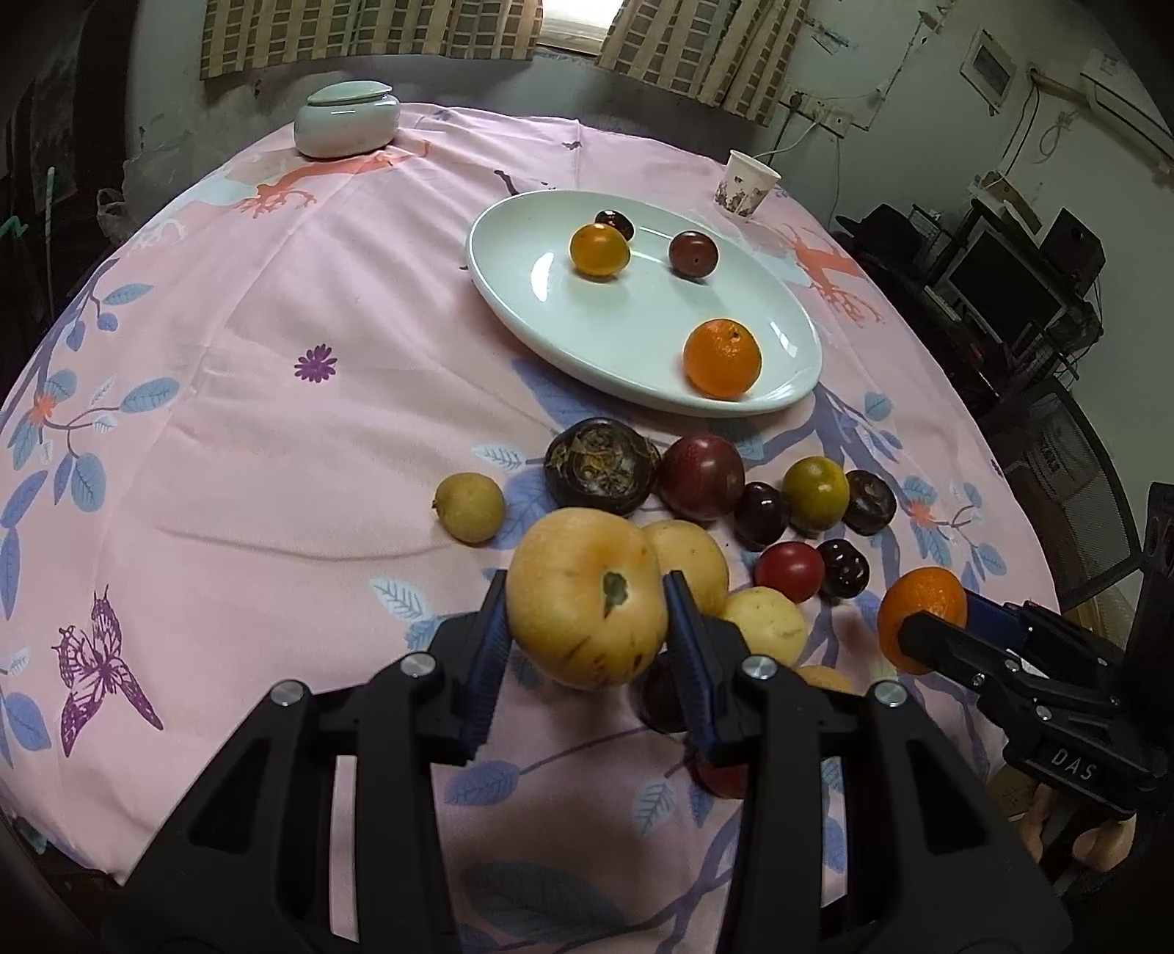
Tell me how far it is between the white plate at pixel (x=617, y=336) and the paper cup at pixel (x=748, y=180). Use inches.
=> Around 14.4 in
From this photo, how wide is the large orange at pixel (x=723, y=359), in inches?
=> Around 1.8 in
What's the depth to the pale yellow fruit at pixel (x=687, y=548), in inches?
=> Around 6.4 in
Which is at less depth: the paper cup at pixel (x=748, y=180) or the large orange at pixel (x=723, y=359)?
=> The large orange
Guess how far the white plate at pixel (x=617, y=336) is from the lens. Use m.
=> Around 0.269 m
